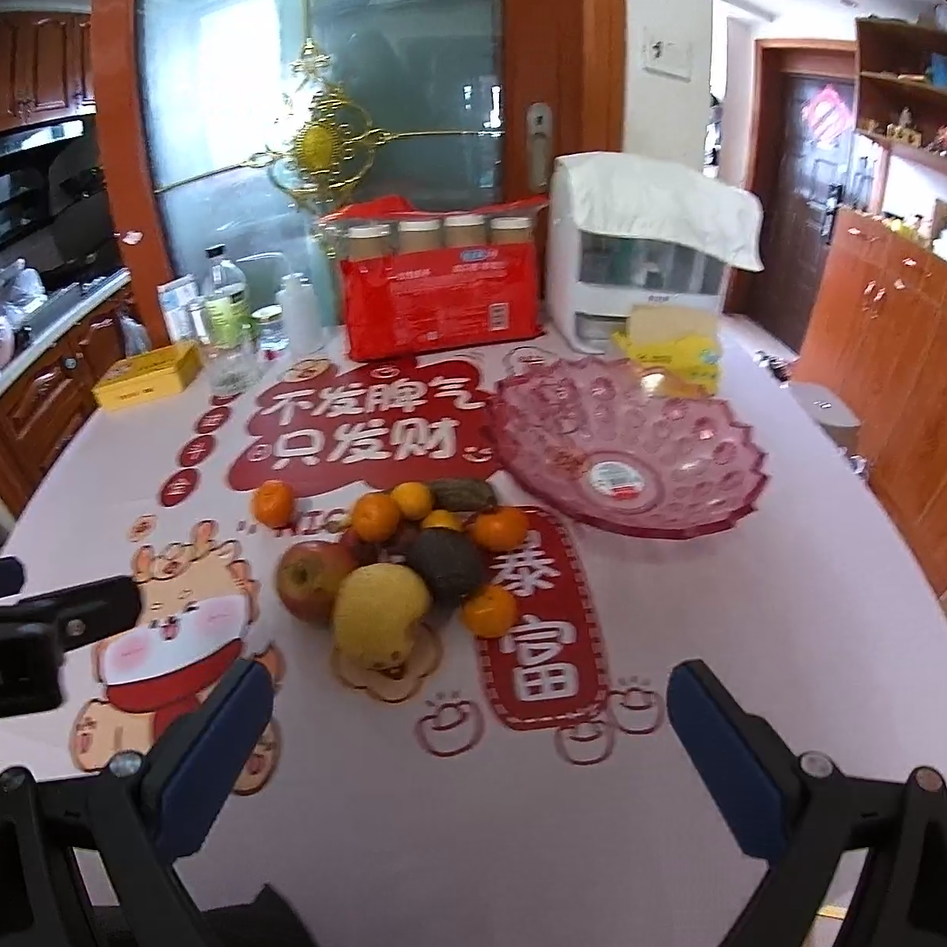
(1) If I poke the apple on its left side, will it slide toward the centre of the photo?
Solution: yes
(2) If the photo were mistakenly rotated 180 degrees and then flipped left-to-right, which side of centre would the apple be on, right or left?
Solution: left
